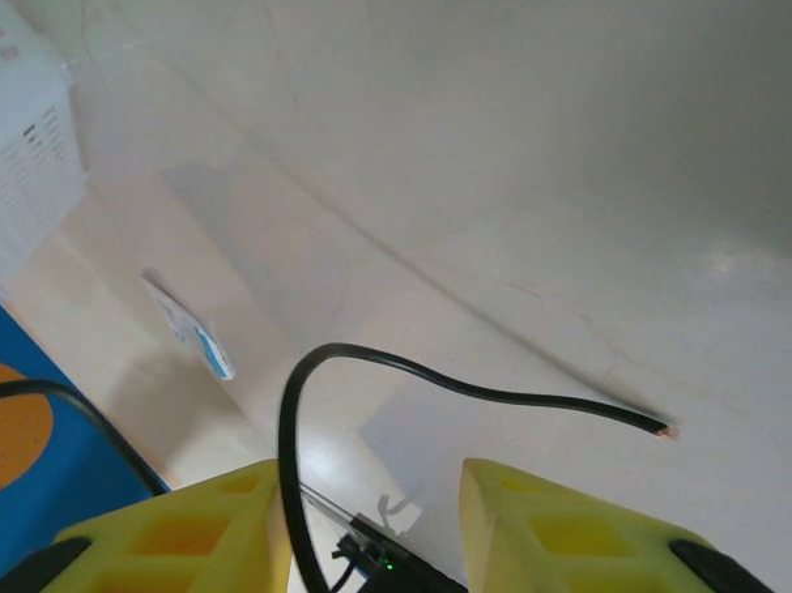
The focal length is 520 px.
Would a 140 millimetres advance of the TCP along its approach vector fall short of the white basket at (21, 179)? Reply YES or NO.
YES.

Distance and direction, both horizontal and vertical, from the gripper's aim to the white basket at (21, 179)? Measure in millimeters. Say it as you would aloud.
Left one hundred ninety-five millimetres and up six millimetres.

